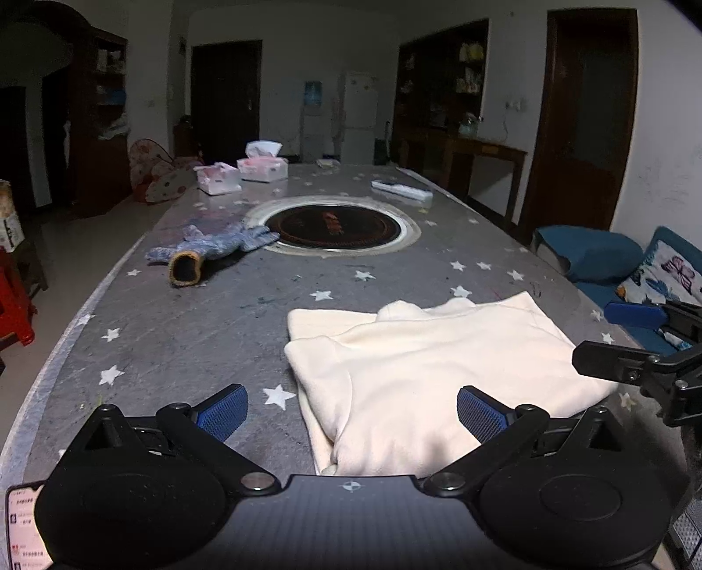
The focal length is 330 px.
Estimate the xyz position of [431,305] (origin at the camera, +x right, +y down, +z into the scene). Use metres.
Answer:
(0.087, -0.004, 0.356)

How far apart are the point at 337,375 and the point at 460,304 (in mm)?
165

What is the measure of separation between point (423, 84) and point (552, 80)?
240.0cm

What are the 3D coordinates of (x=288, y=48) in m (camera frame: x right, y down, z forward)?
(-0.928, -3.755, 3.528)

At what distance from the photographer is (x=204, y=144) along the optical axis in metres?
3.974

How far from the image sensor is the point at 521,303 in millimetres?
338

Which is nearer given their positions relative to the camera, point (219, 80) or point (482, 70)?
point (482, 70)

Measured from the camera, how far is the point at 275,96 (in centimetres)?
392.0

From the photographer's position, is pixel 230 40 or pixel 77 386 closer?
pixel 77 386

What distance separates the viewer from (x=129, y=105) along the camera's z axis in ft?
8.891

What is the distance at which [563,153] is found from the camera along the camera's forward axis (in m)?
1.928

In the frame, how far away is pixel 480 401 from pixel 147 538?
120mm

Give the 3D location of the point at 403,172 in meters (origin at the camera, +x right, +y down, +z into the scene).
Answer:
(0.173, -0.464, 1.035)

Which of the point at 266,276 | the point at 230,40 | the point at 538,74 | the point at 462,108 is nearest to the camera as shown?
the point at 266,276

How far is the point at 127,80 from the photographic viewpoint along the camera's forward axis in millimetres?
2511

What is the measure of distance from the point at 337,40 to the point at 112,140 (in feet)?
11.142

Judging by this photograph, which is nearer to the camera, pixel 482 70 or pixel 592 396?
pixel 592 396

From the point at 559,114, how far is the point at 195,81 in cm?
454.6

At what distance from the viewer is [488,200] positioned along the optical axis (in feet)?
9.026

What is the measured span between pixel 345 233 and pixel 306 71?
471.4cm

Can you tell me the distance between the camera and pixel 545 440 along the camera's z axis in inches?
2.98

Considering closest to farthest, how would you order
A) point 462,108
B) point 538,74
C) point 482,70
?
1. point 538,74
2. point 482,70
3. point 462,108

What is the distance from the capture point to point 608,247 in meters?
1.078
